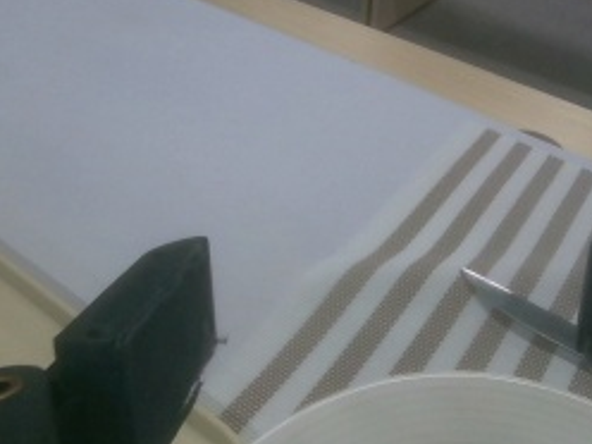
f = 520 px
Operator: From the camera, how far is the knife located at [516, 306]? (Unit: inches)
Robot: 9.8
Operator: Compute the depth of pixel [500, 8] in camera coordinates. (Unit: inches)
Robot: 87.3
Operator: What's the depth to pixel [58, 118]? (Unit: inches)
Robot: 14.4
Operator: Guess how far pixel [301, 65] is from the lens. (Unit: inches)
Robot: 16.4
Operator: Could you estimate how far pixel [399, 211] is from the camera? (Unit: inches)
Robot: 11.8
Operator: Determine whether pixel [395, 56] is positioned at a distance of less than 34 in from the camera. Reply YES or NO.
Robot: YES.
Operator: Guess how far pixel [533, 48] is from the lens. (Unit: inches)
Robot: 78.3
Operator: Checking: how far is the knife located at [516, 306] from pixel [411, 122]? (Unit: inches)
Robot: 6.3
